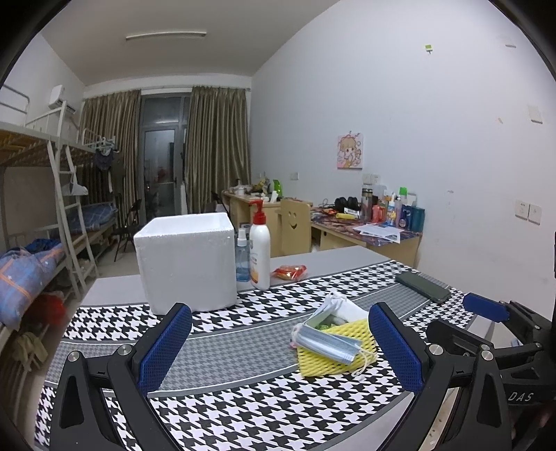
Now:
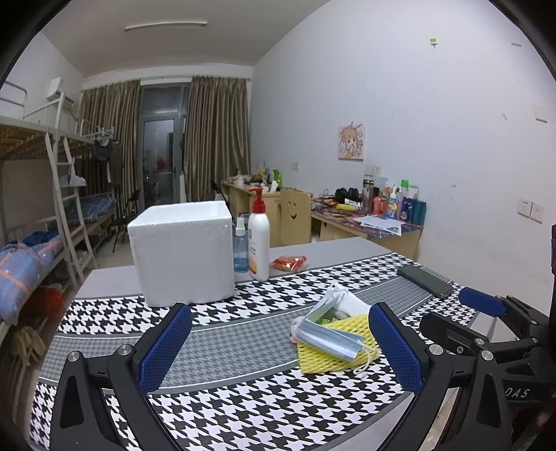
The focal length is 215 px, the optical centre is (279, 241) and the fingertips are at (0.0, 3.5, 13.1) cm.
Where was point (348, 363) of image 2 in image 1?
[346, 366]
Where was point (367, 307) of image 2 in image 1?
[365, 312]
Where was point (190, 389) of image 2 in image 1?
[195, 392]
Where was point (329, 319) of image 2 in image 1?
[327, 325]
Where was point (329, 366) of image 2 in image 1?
[328, 369]
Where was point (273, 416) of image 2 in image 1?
[275, 417]
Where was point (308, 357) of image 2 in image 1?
[307, 361]
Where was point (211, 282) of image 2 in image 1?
[214, 291]
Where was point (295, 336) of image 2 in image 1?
[295, 341]
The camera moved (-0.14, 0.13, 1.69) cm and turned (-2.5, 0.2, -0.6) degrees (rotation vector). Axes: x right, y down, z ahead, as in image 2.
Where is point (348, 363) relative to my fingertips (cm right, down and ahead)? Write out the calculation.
In image 1: (346, 366)
Lens distortion: too large to triangulate
Estimated depth ≈ 23.8 cm
Right of the camera ≈ 9.1 cm
Down from the camera ≈ 16.0 cm
From the fingertips = (right, down, depth) - fingertips = (9.1, 16.0, 23.8) - (0.0, 3.5, 13.1) = (9.1, 12.5, 10.7) cm
Between the fingers? no
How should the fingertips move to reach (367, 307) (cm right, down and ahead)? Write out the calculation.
In image 1: (365, 312)
Lens distortion: too large to triangulate
Estimated depth ≈ 29.8 cm
Right of the camera ≈ 13.5 cm
Down from the camera ≈ 10.1 cm
From the fingertips = (right, down, depth) - fingertips = (13.5, 10.1, 29.8) - (0.0, 3.5, 13.1) = (13.5, 6.6, 16.7) cm
Between the fingers? no
